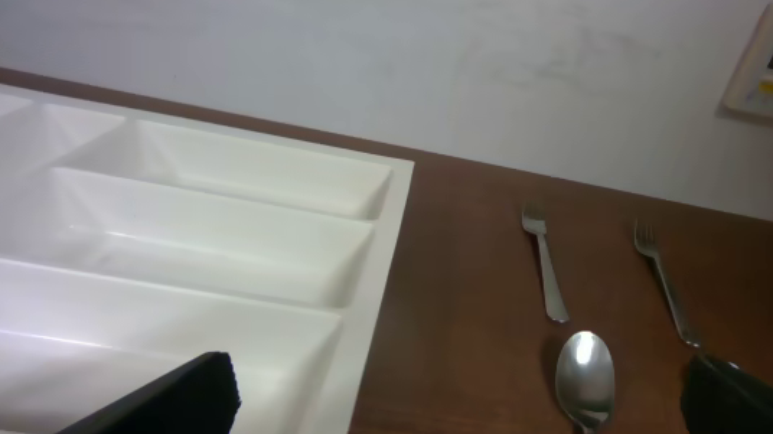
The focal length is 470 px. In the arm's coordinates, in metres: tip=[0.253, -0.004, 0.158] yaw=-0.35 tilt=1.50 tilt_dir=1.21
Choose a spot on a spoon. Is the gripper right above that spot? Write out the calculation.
Spoon: at (587, 381)
Spot straight below the gripper: below the picture
Offset right in the picture ≈ 0.117 m
Offset up in the picture ≈ 0.144 m
Picture right, in the arm's axes = (cos(yaw), sin(yaw)) = (cos(-0.35), sin(-0.35)) = (0.939, -0.343)
Picture up, in the arm's axes = (-sin(yaw), cos(yaw)) = (0.343, 0.939)
Move = offset right × picture right + offset up × picture up = 0.117 × (0.939, -0.343) + 0.144 × (0.343, 0.939) = (0.159, 0.095) m
New position = tip + move = (0.253, -0.004) + (0.159, 0.095) = (0.412, 0.091) m
Distance to move = √(0.159² + 0.095²) = 0.185 m
Lined up (within 0.02 m)? 0.185 ≥ 0.02, so no
